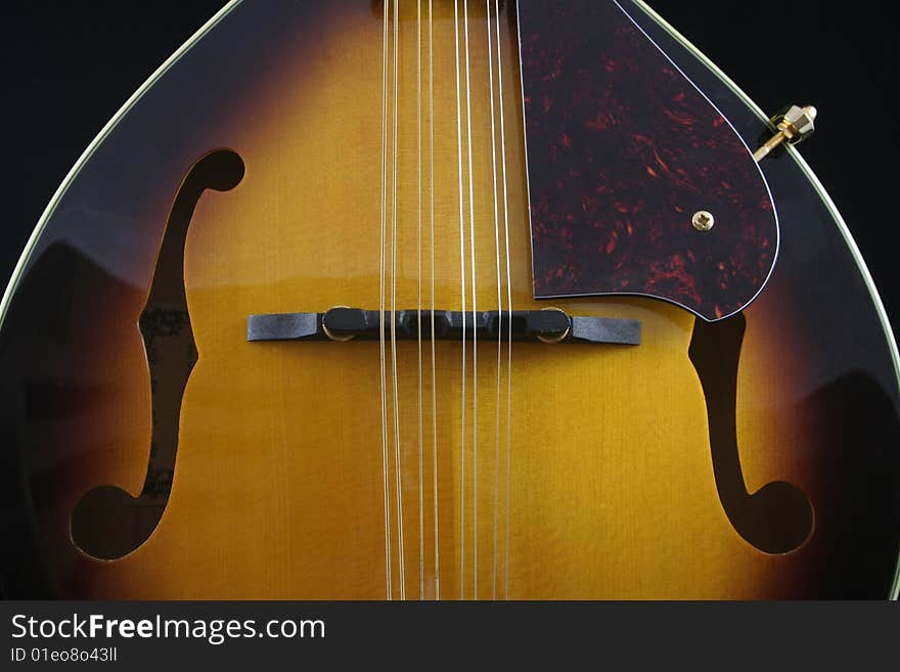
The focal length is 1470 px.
Question: Please estimate the real-world length of the mandolin bridge, taking its longest visible dimension.
Answer: 112 millimeters or so.

Question: Along its longest axis, how long is the f-hole at (169, 376)?
Answer: Around 119 millimeters long.

Question: Quick check: how far is the f-hole at (169, 376) from the mandolin bridge at (443, 325)?
Answer: About 80 millimeters.

